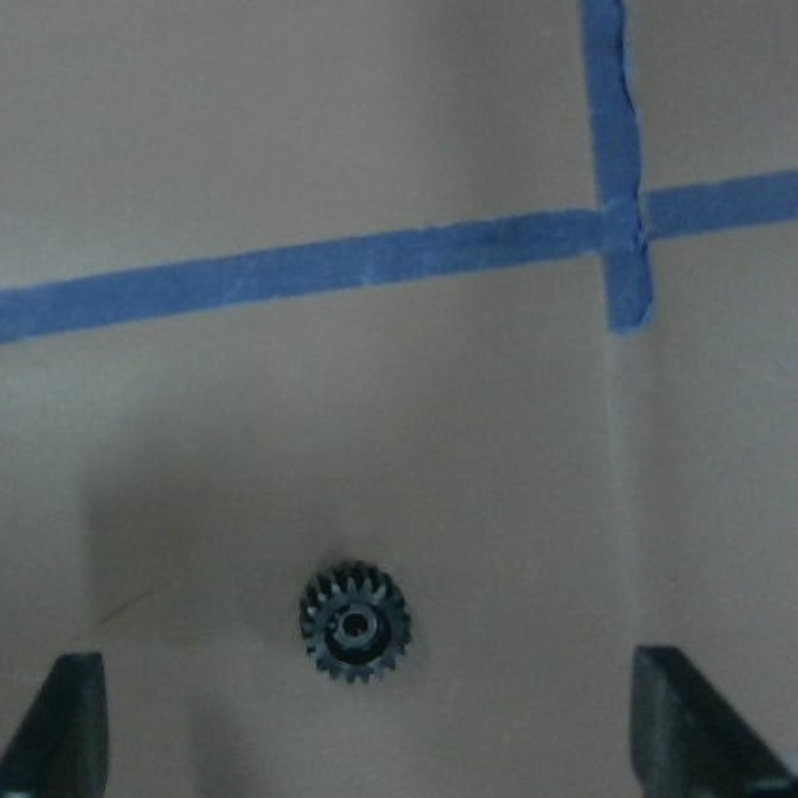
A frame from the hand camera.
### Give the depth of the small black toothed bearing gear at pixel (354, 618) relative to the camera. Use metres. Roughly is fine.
Somewhere near 0.18m.

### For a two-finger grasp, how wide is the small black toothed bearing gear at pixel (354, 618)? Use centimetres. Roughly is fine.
Best guess: 2cm.

